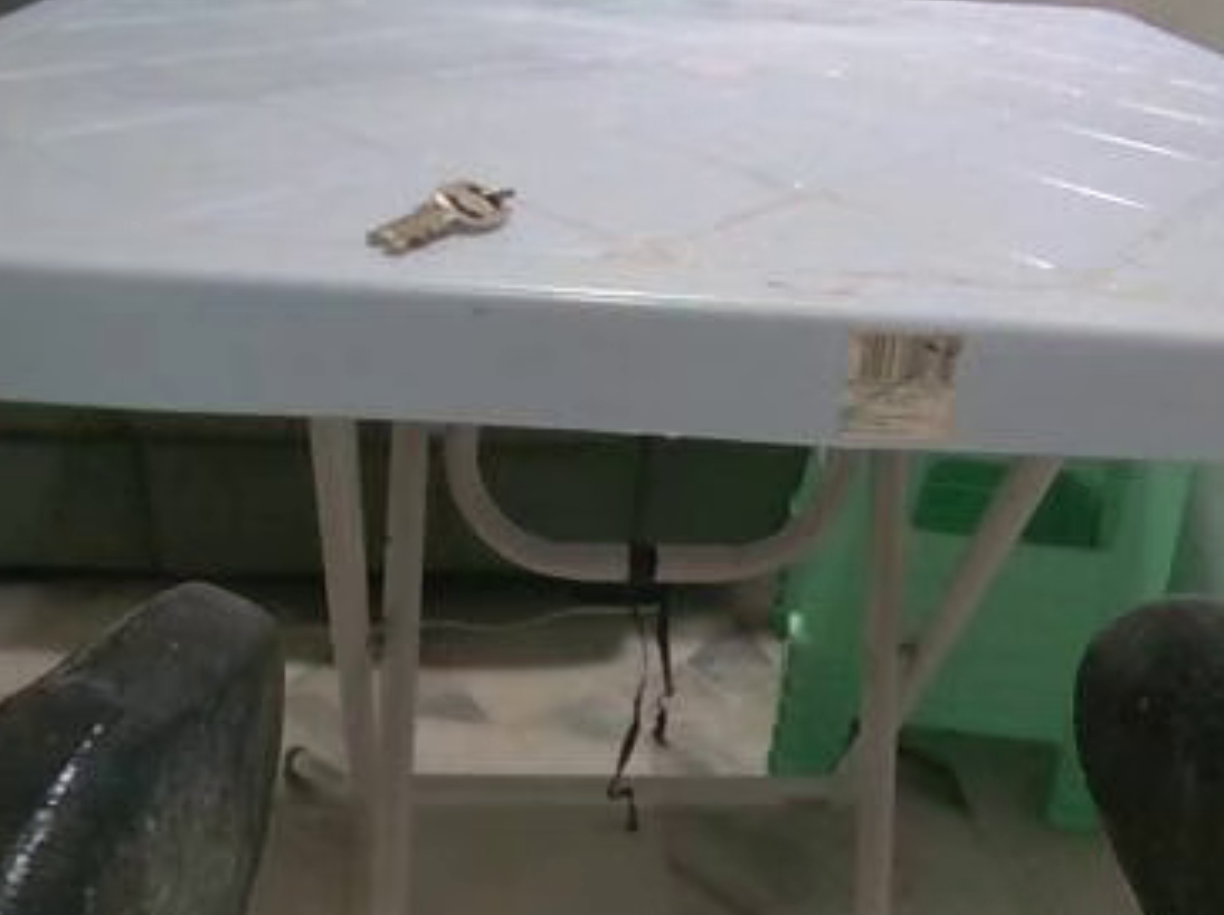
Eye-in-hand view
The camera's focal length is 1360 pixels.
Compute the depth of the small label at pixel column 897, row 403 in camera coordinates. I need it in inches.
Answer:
15.5 in
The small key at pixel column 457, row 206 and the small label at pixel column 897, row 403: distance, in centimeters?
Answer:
14.7 cm
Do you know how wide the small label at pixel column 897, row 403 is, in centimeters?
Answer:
3.1 cm
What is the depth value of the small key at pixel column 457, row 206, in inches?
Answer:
16.4 in
